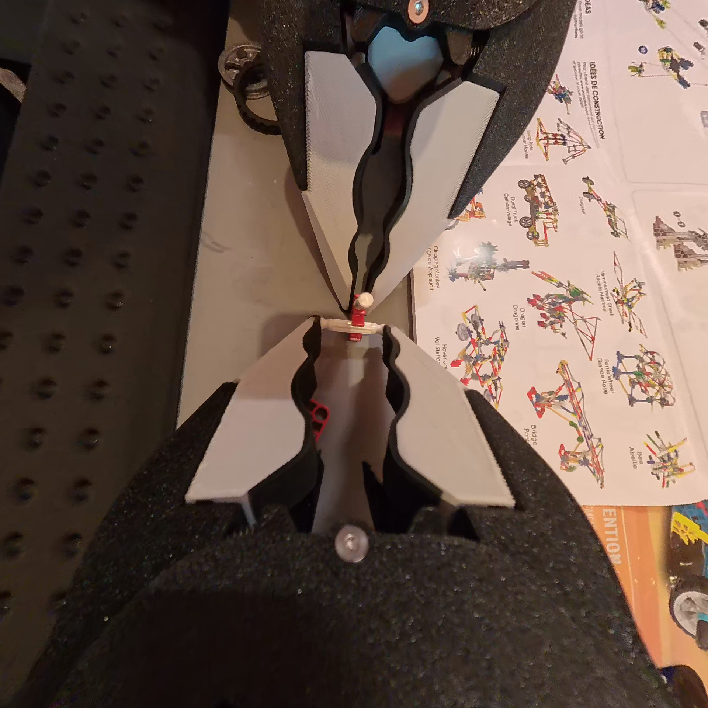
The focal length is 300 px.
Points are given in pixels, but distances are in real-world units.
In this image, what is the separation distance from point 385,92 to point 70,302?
172 millimetres

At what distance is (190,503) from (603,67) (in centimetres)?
34.4

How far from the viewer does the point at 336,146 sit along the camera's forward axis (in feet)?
0.356

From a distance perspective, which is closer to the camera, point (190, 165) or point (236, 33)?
point (190, 165)

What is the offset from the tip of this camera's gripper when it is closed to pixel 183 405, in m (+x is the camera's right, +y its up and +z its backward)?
(-0.091, -0.042, -0.005)

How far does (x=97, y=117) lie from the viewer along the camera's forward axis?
16.3 centimetres

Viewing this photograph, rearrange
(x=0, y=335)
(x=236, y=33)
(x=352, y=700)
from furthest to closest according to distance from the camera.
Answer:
(x=236, y=33)
(x=0, y=335)
(x=352, y=700)

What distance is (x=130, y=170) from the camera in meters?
0.159

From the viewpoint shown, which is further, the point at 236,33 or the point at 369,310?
the point at 236,33

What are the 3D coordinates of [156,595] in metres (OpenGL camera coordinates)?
(-0.030, -0.037, -0.045)

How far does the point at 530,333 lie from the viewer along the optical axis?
0.156 meters

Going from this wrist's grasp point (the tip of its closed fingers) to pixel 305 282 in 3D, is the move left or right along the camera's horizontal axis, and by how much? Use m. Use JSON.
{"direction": "left", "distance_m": 0.029}

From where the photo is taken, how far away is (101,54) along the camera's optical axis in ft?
0.558

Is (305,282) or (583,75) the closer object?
(305,282)

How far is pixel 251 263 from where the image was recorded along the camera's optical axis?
174mm

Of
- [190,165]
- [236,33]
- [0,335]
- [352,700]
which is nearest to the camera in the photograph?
[352,700]

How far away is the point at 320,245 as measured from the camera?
0.138 m

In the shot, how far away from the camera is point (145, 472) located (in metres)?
0.067

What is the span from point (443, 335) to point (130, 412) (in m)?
0.157

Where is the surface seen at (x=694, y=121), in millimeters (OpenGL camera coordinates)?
(234, 160, -204)

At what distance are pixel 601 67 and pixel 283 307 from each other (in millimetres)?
278

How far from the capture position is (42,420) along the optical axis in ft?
0.438

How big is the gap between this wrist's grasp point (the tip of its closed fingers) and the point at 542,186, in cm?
14.1

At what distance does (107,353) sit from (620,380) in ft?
0.834

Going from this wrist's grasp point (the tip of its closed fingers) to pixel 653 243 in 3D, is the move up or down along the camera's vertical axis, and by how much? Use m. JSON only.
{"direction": "up", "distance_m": 0.052}

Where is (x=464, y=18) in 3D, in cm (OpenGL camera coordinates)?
(3.1, 9.4, -8.4)

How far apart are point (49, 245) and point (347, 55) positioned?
0.165m
